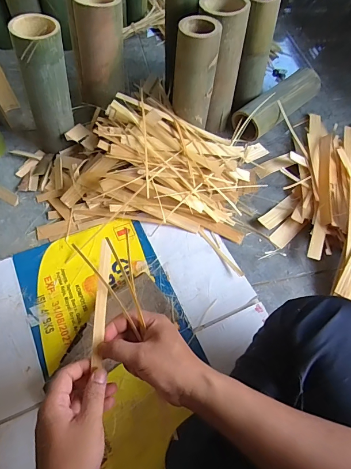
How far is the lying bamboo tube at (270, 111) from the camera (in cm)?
87.2
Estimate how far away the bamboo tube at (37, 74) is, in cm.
68.3
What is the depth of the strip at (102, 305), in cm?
41.3
